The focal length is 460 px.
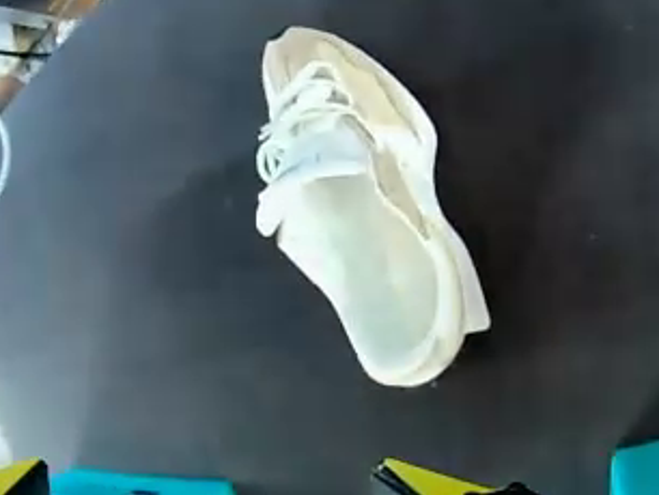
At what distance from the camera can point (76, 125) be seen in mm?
537

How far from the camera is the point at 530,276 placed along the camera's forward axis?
33.3cm

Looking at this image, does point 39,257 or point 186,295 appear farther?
point 39,257

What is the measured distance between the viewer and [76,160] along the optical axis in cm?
54.0

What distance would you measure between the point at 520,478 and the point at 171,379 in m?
0.396

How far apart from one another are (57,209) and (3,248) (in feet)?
0.692

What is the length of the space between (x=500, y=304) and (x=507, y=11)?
234 millimetres

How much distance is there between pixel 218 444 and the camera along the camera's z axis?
1.554 ft

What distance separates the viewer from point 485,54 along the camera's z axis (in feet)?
1.088

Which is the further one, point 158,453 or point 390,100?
point 158,453

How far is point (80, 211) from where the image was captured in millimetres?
543

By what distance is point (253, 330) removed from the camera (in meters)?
0.443

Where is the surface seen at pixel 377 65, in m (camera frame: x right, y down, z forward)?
(0.045, -0.145, 0.346)

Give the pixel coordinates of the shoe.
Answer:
[375,199]

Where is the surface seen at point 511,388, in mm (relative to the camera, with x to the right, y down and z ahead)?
(155, 108, 342)

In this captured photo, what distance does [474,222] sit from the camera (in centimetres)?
35.0

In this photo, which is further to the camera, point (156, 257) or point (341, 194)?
point (156, 257)

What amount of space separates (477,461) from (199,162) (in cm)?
39.4
